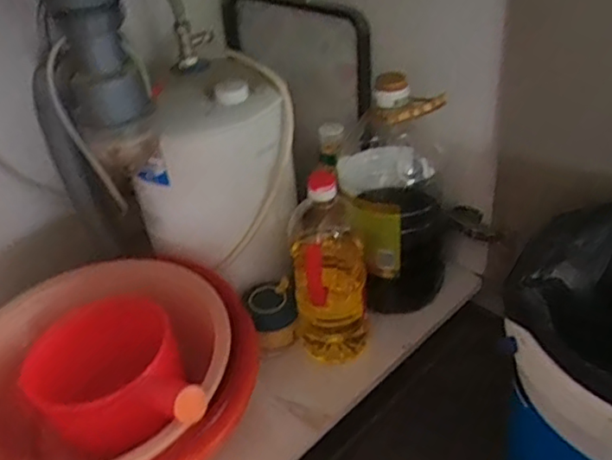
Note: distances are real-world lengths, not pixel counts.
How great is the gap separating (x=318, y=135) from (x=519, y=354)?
0.46 meters

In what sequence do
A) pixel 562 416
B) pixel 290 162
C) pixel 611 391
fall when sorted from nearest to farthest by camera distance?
pixel 611 391 → pixel 562 416 → pixel 290 162

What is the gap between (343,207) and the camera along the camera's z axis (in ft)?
2.67

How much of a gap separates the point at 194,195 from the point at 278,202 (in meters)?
0.12

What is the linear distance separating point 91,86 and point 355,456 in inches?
25.30

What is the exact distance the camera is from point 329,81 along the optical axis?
103.4cm

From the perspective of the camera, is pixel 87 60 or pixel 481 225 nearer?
pixel 87 60

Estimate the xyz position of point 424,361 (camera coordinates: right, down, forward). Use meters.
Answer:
(0.189, 0.209, 0.991)

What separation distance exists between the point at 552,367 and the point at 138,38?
0.84m

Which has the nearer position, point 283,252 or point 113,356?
point 113,356

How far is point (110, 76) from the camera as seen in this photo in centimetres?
66.1

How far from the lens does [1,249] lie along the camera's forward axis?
0.91 m

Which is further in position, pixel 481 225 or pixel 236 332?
pixel 481 225

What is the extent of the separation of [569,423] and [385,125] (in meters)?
0.41

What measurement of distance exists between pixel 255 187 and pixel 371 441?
16.96 inches

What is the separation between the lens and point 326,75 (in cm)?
103.6

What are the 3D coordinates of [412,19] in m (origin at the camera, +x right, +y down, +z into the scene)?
(0.146, -0.287, 0.852)

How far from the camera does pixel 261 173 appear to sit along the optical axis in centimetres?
86.7

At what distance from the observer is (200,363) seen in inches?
27.67

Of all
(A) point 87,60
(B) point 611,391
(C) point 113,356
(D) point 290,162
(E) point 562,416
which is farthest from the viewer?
(D) point 290,162

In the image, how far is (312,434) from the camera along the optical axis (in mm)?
808

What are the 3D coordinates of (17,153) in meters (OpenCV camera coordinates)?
(-0.421, -0.112, 0.911)

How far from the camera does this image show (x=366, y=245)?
84.5cm
